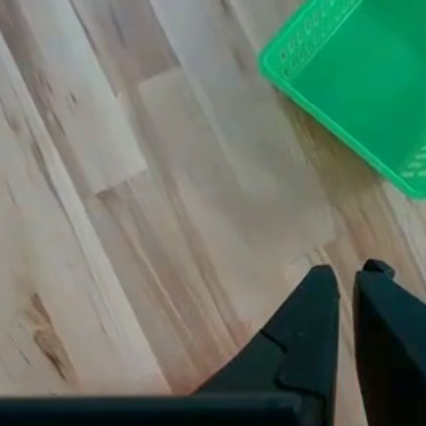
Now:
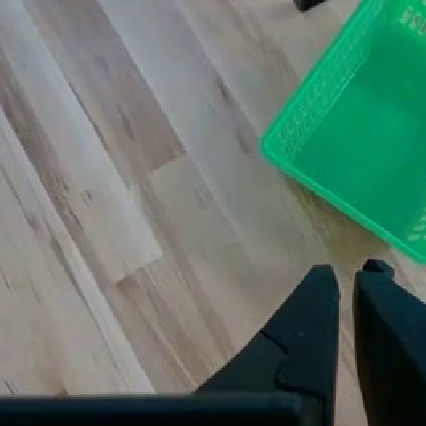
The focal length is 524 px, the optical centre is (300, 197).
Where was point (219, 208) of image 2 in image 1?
[209, 125]
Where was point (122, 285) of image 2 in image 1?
[104, 197]
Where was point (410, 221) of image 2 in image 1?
[406, 157]
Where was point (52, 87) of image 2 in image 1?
out of view
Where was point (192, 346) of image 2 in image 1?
[171, 264]
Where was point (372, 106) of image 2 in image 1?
[378, 35]
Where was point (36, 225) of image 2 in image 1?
[15, 125]
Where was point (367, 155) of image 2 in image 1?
[368, 85]
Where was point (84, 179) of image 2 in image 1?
[69, 81]
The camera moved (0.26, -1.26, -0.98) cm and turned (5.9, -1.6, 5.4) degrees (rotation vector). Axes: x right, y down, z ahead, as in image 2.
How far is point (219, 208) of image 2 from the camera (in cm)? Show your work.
In image 1: (209, 125)
Lens distortion: small
Corrected for the turn = (209, 125) rotated by (-5.9, 1.6, -5.4) degrees = (221, 188)
Disparity in y = 188 − 208 = -20 px
Pixels from centre = 188 − 197 = -9 px
Depth = (focal length × move down − pixels from centre × move ahead) ÷ disparity = (524 × (-1.26) − (-9) × (-0.98)) ÷ (-20) = (-660.24 − 8.82) ÷ (-20) = -669.06 ÷ (-20) = 33.5 cm
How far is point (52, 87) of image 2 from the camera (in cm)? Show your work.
In image 1: out of view, so can't triangulate
Estimated depth ≈ 34.0 cm
